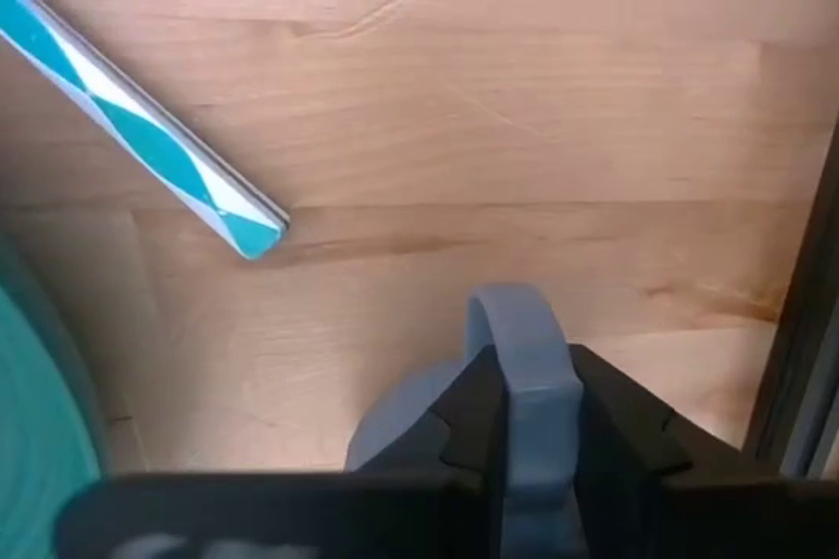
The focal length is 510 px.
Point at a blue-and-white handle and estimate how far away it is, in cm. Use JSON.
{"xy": [146, 132], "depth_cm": 11.6}
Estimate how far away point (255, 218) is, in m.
0.126
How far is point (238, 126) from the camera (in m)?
0.126
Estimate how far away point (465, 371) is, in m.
0.087
